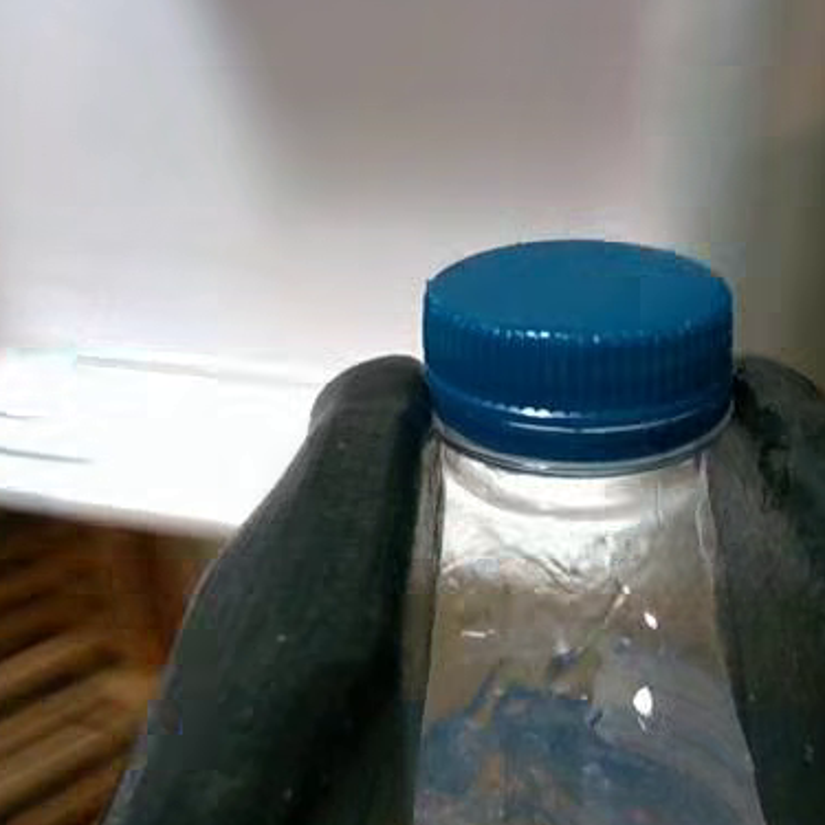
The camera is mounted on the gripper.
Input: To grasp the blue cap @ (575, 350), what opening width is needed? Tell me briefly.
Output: About 27 mm across.
